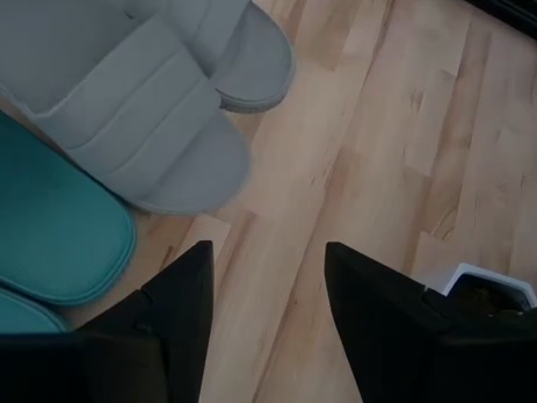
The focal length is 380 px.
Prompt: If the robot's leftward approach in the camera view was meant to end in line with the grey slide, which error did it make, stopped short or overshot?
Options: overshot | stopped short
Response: stopped short

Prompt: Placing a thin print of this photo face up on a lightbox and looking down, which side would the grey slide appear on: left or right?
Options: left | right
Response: left

